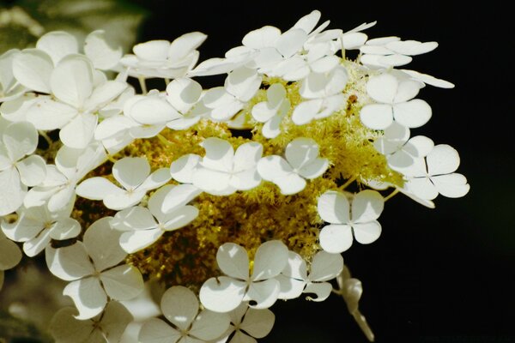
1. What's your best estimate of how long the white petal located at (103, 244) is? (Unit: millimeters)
18
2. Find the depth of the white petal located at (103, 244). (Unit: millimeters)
323
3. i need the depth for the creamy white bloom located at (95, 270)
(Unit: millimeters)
323
